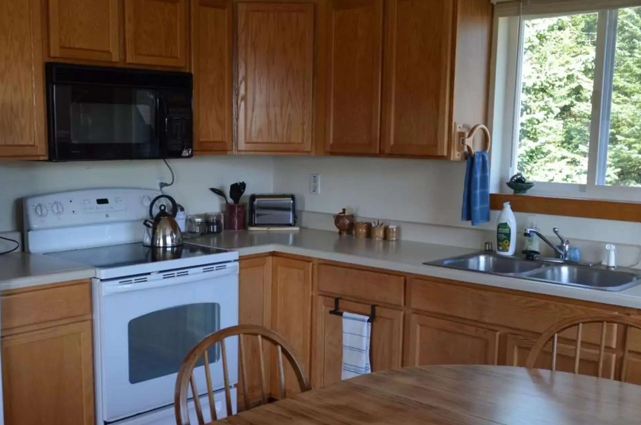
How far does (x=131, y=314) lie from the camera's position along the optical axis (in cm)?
304

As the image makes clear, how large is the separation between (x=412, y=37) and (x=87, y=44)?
1.44 metres

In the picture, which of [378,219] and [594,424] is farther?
[378,219]

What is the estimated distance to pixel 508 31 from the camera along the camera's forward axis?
359 cm

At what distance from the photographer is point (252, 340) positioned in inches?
139

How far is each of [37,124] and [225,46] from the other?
3.66 feet

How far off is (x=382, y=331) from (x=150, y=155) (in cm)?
134

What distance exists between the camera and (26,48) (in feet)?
9.84

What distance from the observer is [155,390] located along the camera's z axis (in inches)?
125

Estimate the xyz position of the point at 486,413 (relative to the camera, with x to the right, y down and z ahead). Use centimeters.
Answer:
(37, 45, 168)

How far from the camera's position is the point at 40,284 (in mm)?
2759

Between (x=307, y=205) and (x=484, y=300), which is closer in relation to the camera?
(x=484, y=300)

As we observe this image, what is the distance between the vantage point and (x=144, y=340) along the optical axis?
313cm

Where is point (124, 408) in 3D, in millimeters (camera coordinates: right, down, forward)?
(-821, 819, 3050)

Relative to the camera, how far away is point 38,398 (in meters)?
2.80

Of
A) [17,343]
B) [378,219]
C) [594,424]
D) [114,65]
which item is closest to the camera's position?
[594,424]

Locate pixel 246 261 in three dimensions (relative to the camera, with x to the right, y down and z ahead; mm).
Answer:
(-359, 234, 3585)

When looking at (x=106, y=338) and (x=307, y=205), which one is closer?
(x=106, y=338)

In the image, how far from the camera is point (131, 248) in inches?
139

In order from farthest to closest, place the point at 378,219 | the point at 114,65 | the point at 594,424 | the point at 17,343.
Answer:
the point at 378,219 → the point at 114,65 → the point at 17,343 → the point at 594,424

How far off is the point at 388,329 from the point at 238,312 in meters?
0.73

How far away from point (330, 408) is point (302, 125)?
241cm

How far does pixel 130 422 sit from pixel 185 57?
172cm
